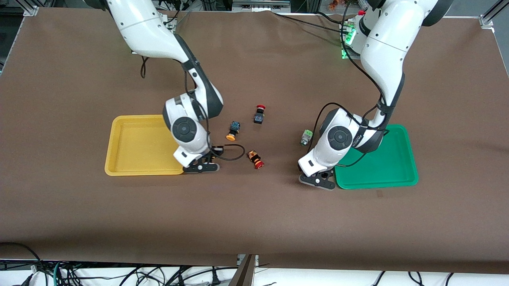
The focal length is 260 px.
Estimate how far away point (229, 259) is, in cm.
96.2
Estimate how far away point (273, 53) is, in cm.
124.1
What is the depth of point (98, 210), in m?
1.018
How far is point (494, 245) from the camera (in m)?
0.980
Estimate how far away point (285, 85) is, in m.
1.197
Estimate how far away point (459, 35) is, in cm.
129.0
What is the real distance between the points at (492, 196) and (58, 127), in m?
1.833
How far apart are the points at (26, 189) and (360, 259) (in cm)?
133.5
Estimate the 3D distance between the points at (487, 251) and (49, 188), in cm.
172.3
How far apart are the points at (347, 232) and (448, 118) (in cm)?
68.9
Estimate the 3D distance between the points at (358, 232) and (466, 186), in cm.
49.4
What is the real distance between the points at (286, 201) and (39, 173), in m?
1.017
